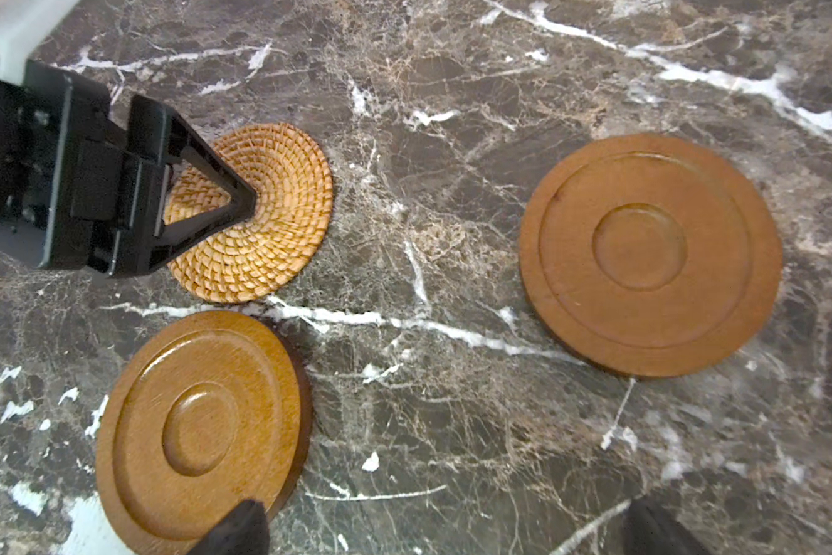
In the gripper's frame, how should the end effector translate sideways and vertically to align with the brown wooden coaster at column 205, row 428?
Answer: 116 mm left, 70 mm down.
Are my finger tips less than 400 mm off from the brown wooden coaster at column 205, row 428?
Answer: Yes.
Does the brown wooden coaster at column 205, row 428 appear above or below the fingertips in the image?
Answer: Above.
